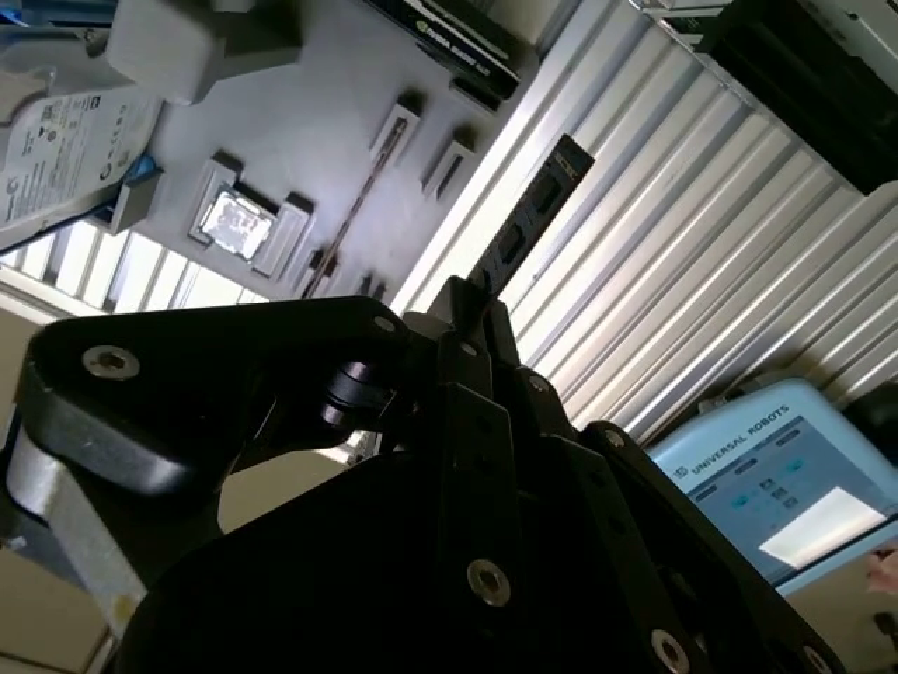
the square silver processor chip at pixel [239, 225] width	3.6 centimeters
